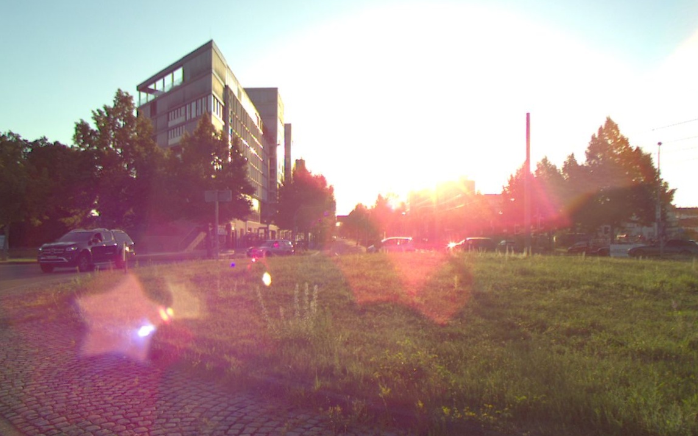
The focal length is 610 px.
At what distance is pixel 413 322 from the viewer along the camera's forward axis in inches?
328

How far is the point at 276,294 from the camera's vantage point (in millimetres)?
11510

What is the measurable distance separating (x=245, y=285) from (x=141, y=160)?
39.5 m

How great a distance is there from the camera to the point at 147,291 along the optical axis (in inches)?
487

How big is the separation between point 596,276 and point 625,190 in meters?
58.5

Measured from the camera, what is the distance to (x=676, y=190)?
70.6 meters

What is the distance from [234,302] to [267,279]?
4587 mm

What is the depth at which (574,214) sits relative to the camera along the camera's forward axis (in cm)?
8235

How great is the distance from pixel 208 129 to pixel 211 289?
143 feet

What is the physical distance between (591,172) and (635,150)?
210 inches

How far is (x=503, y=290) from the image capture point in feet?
39.5

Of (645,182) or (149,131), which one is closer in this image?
(149,131)

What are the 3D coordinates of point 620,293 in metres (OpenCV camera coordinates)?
(4.77, 1.31, 11.28)

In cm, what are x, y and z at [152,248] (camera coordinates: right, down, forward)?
(-2412, 368, 7247)

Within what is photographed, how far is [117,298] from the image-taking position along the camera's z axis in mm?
10823

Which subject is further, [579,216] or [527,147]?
[579,216]

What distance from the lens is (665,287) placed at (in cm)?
1241

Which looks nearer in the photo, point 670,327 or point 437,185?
point 670,327

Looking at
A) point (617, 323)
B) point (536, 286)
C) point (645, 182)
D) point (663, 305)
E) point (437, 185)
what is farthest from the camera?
point (645, 182)

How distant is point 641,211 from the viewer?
228 ft

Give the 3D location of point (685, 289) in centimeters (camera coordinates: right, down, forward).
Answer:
(613, 128, 1180)

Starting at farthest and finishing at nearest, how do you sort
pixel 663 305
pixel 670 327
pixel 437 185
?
pixel 437 185 > pixel 663 305 > pixel 670 327

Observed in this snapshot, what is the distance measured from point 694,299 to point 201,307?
806 cm
